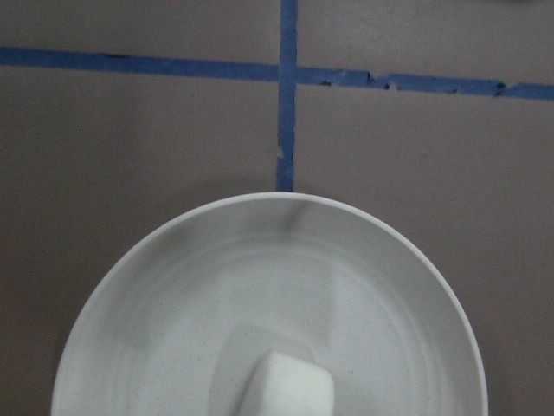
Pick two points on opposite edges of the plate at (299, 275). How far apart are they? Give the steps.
Real size ≈ 17.3 cm
Edges: (86, 304), (459, 304)
Size in pixels = 459 − 86 = 373 px
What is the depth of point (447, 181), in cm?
22.9
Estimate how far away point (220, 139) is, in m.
0.22
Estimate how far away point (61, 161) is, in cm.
21.1
